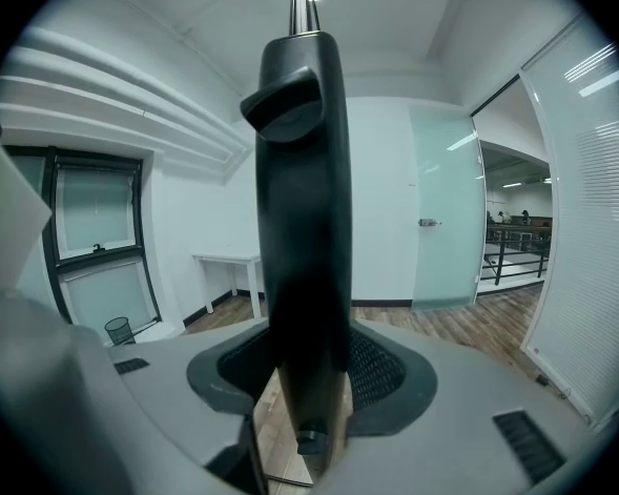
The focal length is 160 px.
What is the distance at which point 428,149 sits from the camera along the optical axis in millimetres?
1352

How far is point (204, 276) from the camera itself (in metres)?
1.76

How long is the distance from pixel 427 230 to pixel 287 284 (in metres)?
1.96

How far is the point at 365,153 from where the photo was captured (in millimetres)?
1553

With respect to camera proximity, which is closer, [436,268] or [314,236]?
[314,236]

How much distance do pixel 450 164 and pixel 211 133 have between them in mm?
2706

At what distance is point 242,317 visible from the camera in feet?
5.84

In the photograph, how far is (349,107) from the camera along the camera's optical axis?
4.868 feet

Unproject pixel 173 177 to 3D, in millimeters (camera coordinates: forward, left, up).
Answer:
(1292, 1444, 733)

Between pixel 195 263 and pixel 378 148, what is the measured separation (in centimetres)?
249.2

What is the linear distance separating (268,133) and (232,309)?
2.30 metres

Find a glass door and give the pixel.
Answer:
(444, 213)

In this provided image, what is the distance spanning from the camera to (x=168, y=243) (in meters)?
1.31

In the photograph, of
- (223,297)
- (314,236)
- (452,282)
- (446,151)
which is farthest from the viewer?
(223,297)

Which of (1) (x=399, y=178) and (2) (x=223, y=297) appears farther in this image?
(2) (x=223, y=297)

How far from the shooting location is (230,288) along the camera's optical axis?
2293 millimetres

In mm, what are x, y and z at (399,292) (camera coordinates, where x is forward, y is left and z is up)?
(1737, -1085, -552)

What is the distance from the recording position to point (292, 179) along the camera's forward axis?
0.07 metres

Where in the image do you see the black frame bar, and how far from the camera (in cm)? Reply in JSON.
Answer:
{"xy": [300, 233], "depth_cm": 7.3}
